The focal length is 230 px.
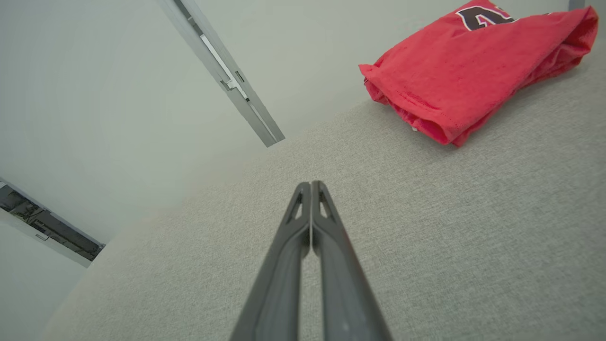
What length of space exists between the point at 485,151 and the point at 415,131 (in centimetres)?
8.1

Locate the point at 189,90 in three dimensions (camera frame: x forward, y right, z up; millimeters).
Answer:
(717, -346, 244)

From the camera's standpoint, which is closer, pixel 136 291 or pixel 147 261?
pixel 136 291

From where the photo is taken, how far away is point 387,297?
0.559 feet

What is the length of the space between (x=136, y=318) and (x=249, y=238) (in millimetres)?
184

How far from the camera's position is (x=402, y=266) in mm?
179

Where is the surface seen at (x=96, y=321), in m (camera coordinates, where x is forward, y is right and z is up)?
(0.335, -0.307, -0.229)

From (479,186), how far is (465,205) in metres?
0.022

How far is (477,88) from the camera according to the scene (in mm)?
219

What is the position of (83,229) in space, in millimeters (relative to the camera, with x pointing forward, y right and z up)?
(1040, -1003, -278)

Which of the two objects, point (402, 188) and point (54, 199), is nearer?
point (402, 188)

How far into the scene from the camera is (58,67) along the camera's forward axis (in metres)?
0.660

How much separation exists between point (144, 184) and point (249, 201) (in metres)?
0.781

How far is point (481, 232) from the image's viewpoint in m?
0.169

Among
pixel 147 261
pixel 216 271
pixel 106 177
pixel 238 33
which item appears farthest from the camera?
pixel 106 177

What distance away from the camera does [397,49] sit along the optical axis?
318mm

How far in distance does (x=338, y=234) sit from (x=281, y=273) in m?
0.022

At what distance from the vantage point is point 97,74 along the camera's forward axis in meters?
0.679

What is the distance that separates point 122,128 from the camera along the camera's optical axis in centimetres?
77.9

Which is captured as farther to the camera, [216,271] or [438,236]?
[216,271]

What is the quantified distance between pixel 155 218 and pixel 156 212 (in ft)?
0.098

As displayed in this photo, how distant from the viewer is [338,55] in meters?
0.676

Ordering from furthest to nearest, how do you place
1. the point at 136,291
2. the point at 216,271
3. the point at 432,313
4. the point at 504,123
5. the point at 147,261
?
the point at 147,261 > the point at 136,291 > the point at 216,271 > the point at 504,123 > the point at 432,313
